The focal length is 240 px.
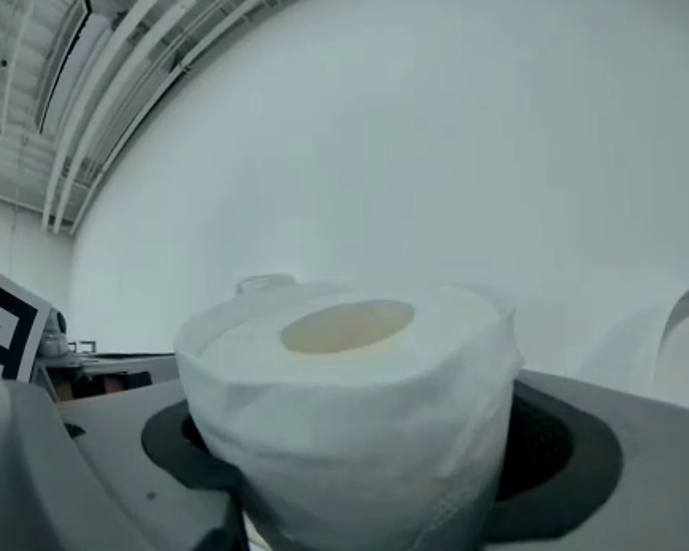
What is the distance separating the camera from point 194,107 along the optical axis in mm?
947

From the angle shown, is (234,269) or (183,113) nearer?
(234,269)

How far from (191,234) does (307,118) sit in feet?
1.70

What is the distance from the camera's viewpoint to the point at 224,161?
70.1 centimetres

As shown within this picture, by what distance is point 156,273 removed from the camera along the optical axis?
82.5 cm

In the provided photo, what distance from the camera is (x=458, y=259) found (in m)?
0.36

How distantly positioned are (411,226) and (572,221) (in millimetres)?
274

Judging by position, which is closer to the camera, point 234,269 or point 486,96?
point 486,96

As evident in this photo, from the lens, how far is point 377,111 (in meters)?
0.47

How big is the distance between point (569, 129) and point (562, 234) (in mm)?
216

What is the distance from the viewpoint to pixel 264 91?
68.2cm

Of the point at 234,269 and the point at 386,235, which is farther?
the point at 234,269

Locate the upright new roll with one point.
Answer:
[350,370]

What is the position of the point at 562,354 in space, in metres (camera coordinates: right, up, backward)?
(0.322, -0.130, -0.275)

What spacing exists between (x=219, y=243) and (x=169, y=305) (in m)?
0.34

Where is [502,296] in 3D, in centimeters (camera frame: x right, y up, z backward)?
(23.9, -3.6, -32.4)

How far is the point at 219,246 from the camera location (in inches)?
24.96

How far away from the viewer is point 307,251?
1.608ft
